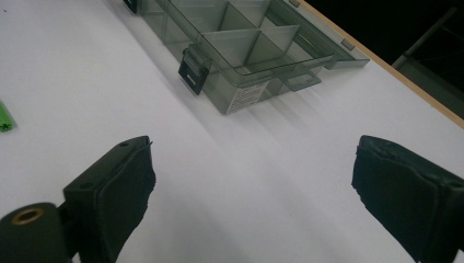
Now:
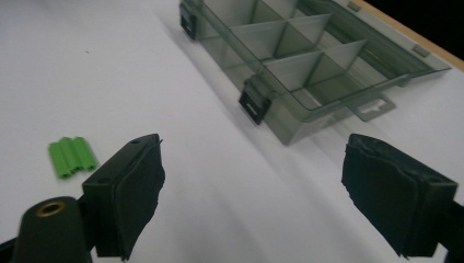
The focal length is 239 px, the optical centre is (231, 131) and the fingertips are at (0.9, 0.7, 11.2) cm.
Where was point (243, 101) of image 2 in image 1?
[183, 72]
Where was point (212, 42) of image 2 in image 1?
[155, 17]
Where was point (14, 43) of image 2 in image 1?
out of view
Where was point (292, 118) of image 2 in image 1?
[228, 85]
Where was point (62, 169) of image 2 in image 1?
out of view
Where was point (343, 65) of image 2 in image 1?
[280, 47]
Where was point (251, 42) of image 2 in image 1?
[193, 18]
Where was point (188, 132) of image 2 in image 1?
[125, 98]
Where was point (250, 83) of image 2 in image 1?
[188, 52]
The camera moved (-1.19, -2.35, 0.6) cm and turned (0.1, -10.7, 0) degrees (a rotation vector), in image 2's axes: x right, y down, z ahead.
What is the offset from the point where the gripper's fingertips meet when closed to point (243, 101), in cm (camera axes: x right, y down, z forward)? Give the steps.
Match in image 1: (183, 72)
Lens distortion: small
Without the rotation = (183, 72) rotated by (-0.1, 10.7, 0) degrees = (228, 74)
Disparity in y = 74 - 101 = -27 px
Pixels from centre = 74 - 131 = -57 px
Depth = (focal length * move down - pixels from centre * move ahead) / disparity = (239 * (-2.35) - (-57) * 0.6) / (-27) = (-561.65 - (-34.2)) / (-27) = -527.45 / (-27) = 19.5 cm
Right of the camera = (x - centre x) * depth / focal length = (243 - 231) * 19.5 / 239 = 1.0 cm
Down from the camera = (y - centre y) * depth / focal length = (101 - 131) * 19.5 / 239 = -2.4 cm
Offset = (right, down, depth) - fingertips = (1.0, -2.4, 19.5) - (0.9, 0.7, 11.2) = (0.1, -3.1, 8.3) cm
Is that point where the fingertips would close? no
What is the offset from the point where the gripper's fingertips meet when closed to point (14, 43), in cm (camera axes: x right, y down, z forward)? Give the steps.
Match in image 1: out of view, so can't triangulate
Estimated depth ≈ 19.6 cm
Right of the camera ≈ -18.0 cm
Down from the camera ≈ -7.3 cm
Offset = (right, down, depth) - fingertips = (-18.0, -7.3, 19.6) - (0.9, 0.7, 11.2) = (-18.9, -8.0, 8.4) cm
Is that point where the fingertips would close? no
